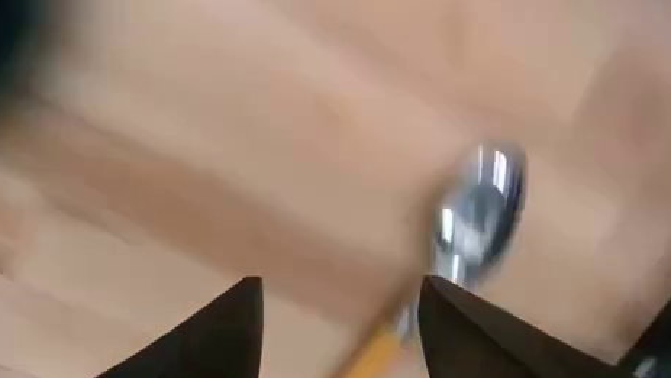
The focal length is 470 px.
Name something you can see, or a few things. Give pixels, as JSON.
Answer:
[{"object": "spoon", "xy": [452, 267]}]

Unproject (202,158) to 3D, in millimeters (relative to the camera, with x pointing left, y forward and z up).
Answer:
(59, 205, 13)

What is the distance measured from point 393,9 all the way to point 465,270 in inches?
5.17

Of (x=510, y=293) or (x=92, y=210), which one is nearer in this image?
(x=92, y=210)

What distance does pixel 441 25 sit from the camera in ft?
0.70

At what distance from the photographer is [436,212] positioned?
23.5 centimetres

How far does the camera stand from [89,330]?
212 mm

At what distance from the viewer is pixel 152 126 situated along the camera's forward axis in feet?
0.65

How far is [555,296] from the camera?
10.35 inches

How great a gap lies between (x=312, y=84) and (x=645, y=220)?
0.19 m

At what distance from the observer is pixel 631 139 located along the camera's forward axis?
24.8cm

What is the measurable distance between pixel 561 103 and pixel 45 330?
26.8 cm

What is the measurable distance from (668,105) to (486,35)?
0.10 m

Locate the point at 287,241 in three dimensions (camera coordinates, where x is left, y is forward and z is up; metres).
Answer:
(0.023, 0.223, -0.025)

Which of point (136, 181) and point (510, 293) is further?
point (510, 293)

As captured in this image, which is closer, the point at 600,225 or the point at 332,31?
the point at 332,31

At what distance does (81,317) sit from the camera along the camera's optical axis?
0.21 m

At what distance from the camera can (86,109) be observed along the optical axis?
0.19m
